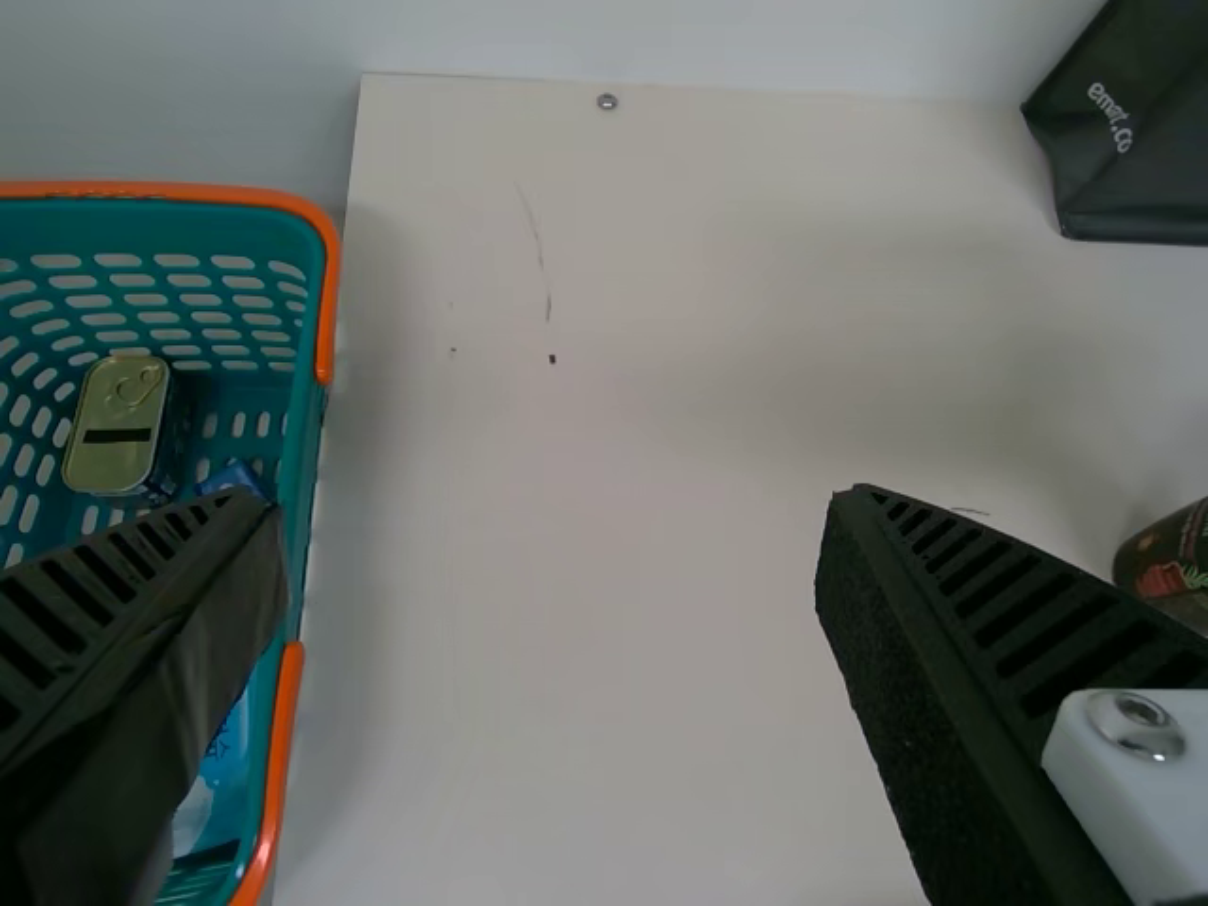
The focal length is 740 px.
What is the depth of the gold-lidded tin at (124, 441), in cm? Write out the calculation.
Physical size ≈ 10.1 cm
Edge pixels: (115, 503), (138, 358)
Size in the image = sqrt((138 - 115)^2 + (503 - 358)^2) = 147 px
Distance = focal length * physical size / size in the image = 740 * 10.1 / 147 = 50.8 cm
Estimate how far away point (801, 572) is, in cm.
39.5
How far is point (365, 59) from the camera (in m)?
0.49
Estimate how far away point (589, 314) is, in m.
0.45
